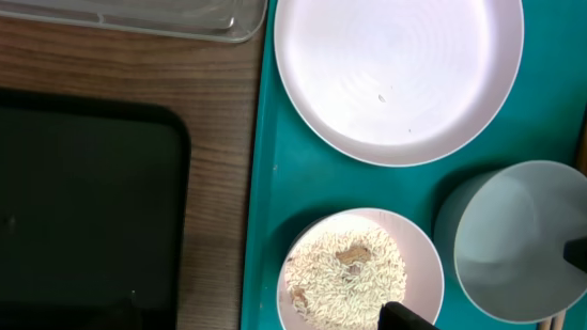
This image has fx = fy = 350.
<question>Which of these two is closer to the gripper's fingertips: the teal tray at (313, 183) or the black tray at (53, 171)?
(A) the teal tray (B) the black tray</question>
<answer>(A) the teal tray</answer>
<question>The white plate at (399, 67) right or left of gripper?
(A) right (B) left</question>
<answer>(A) right</answer>
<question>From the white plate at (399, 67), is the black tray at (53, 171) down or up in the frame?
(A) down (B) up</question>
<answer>(A) down</answer>
